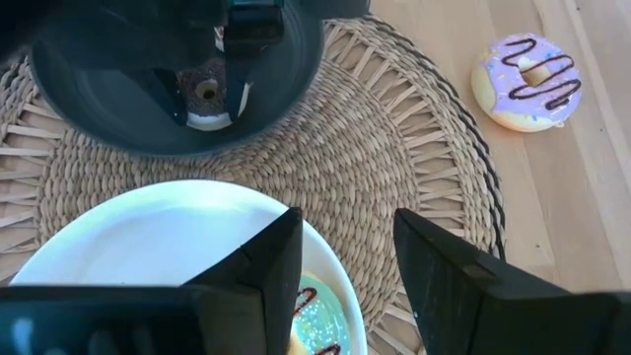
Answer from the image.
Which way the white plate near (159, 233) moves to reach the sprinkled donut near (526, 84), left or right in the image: right.
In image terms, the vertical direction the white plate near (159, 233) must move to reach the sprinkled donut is up.
